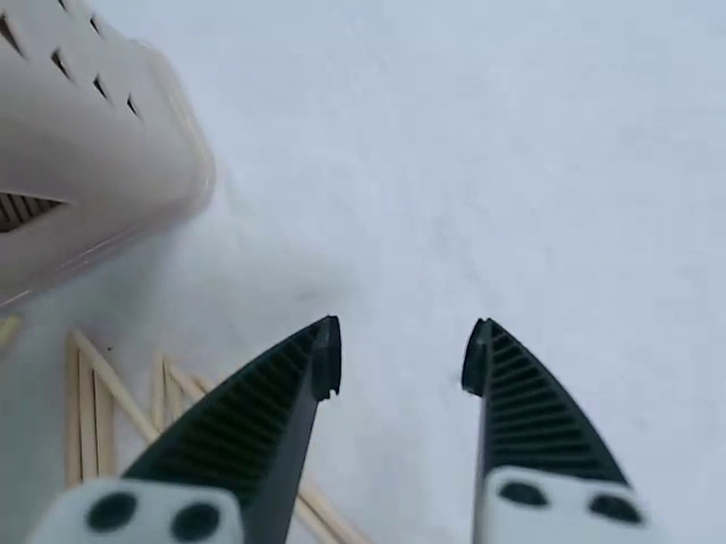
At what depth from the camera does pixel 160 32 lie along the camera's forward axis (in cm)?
19.8

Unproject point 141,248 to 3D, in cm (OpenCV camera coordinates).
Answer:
(-9.0, -0.9, 19.9)

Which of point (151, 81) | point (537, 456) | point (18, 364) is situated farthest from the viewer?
point (18, 364)

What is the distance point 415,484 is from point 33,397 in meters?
0.154

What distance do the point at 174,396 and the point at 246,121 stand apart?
0.358 ft

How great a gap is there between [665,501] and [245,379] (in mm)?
167

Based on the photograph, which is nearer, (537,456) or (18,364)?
(537,456)

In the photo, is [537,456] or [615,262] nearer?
[537,456]

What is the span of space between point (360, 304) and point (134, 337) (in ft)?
0.292

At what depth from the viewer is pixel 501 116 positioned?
189mm

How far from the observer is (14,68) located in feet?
0.331

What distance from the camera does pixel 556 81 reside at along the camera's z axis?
0.616 ft

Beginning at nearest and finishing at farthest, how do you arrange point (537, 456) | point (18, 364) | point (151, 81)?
point (537, 456), point (151, 81), point (18, 364)

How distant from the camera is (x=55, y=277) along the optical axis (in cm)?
20.0

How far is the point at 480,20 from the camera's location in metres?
0.189

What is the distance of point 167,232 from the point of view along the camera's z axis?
0.198 meters

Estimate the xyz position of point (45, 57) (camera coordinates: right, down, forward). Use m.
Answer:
(-0.073, -0.048, 0.114)

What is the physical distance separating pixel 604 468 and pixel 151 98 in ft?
0.546

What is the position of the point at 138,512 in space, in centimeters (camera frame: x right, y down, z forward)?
(-3.3, 3.4, 7.2)

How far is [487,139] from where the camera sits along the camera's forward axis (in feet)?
0.622

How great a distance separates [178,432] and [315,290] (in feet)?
0.351

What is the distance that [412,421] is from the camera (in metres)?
0.192
